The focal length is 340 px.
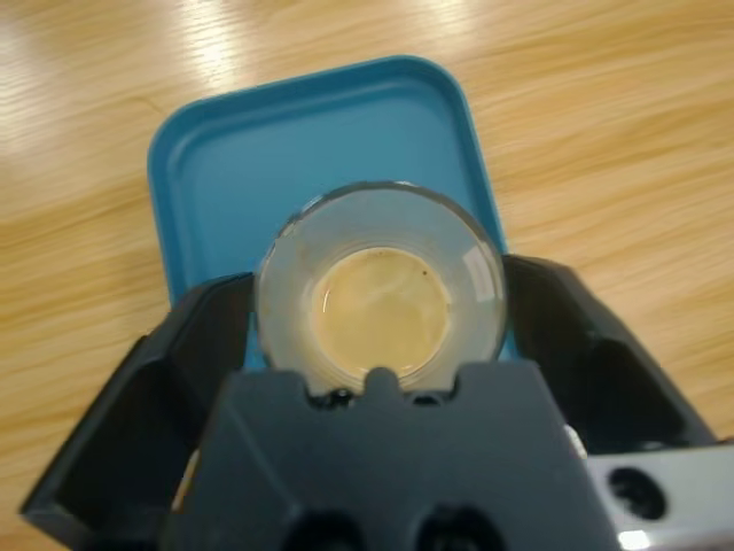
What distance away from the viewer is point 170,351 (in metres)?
0.075

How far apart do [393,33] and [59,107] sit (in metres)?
0.203

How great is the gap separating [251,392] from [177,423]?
3.9 cm

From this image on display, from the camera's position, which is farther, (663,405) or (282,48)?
(282,48)

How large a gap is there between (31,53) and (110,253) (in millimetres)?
147

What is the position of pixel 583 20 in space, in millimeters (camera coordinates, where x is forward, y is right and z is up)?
(194, 122, 162)

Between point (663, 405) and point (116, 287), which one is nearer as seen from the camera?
point (663, 405)

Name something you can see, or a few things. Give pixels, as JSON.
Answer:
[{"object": "small clear glass", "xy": [478, 262]}, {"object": "coffee", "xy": [374, 316]}]

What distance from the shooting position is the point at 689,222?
0.183 meters

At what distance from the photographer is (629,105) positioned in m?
0.189

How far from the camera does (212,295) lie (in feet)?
0.307

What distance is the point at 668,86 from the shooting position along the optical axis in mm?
190

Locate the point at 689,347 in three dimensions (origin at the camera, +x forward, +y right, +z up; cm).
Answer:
(17.8, 16.7, -2.6)

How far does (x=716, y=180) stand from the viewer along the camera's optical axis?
0.606 ft

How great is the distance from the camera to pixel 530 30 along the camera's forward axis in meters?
0.194

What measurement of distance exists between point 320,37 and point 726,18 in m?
0.252

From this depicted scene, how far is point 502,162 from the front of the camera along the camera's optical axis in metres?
0.188
